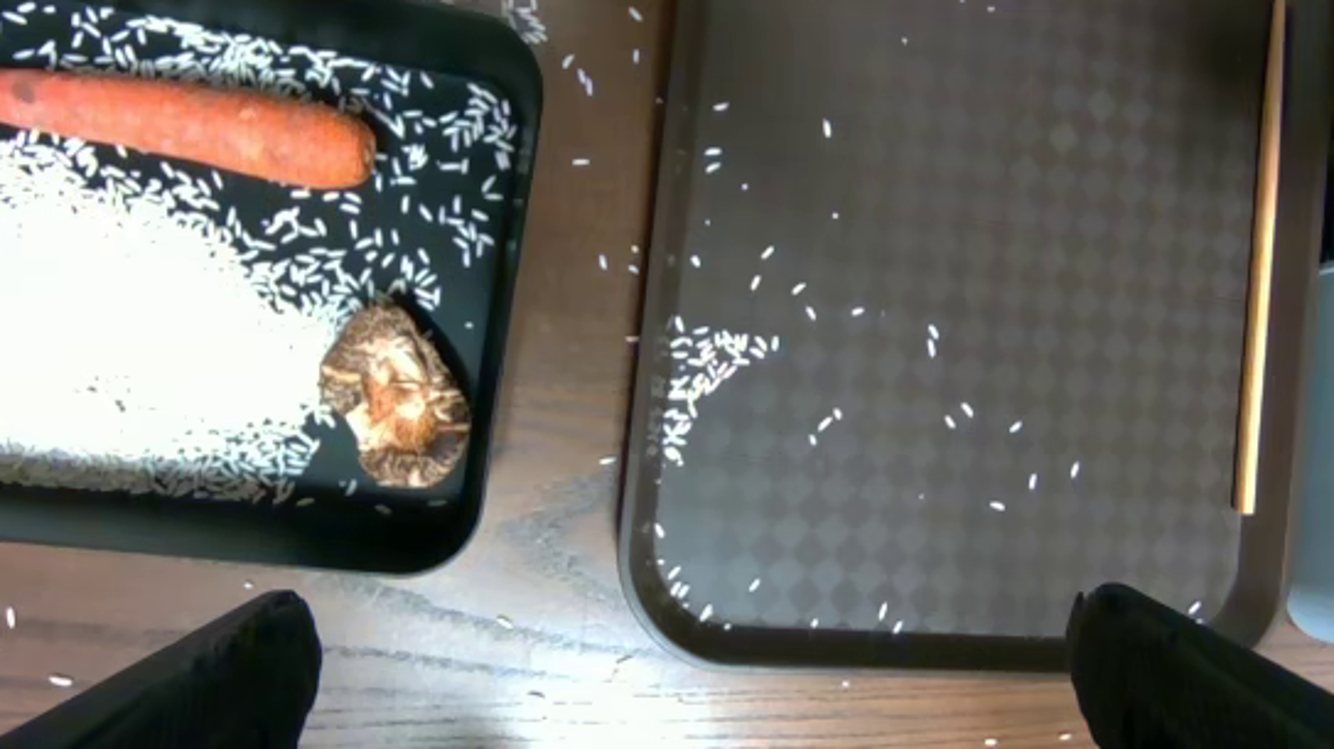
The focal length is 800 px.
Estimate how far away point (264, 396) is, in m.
0.285
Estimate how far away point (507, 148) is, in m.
0.302
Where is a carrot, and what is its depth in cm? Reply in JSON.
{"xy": [293, 141], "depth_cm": 26.2}
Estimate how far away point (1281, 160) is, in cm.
36.3
